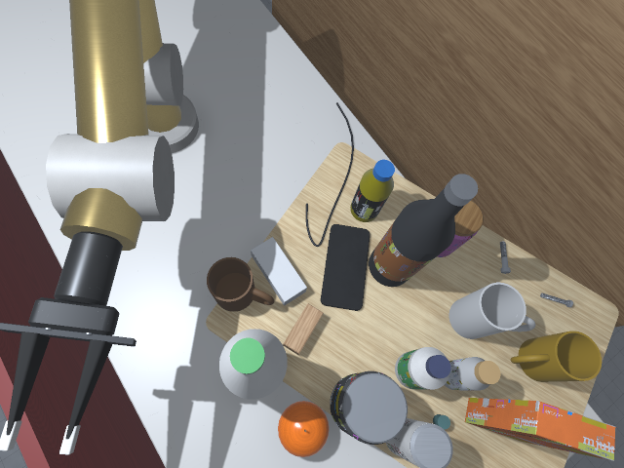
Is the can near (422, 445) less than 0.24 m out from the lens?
nope

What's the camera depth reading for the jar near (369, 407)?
0.528 m

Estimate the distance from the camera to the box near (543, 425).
0.474 m

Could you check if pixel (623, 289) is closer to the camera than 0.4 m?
nope

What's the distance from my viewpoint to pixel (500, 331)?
0.595 m

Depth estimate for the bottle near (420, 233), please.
0.518 m

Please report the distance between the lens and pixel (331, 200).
0.757 m

